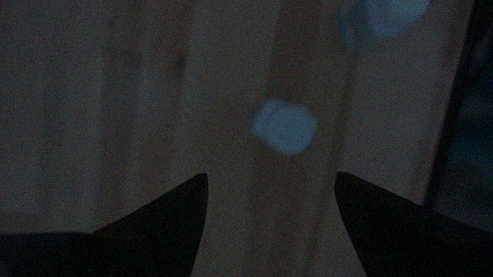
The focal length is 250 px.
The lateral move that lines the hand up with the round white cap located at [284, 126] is 1.8 cm right.
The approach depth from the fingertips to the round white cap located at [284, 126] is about 9.7 cm.
